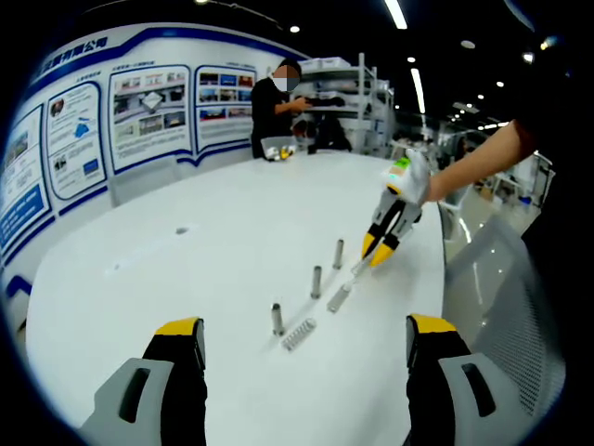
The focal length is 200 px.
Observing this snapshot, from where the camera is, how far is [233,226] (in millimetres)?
490

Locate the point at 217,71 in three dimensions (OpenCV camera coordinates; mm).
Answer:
(-1033, -1917, 1671)

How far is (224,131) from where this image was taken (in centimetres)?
215.8

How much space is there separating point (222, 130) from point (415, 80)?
4.903 m

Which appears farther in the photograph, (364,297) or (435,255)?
(435,255)

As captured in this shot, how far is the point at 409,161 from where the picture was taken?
0.251 metres

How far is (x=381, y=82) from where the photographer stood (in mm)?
2389

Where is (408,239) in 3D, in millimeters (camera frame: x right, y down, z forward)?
(270, 29, 444)

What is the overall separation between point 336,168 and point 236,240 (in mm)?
828

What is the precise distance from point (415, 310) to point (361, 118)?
2.250 m

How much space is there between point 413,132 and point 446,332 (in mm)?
5530

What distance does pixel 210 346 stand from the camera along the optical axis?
0.688 feet

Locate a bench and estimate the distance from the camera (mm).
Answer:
(269, 204), 611 mm

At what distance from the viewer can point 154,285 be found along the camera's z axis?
0.289 m

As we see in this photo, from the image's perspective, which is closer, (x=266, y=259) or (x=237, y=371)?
(x=237, y=371)

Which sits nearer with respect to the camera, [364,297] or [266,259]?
[364,297]

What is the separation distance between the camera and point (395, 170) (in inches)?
10.42

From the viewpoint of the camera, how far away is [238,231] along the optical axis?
18.35 inches
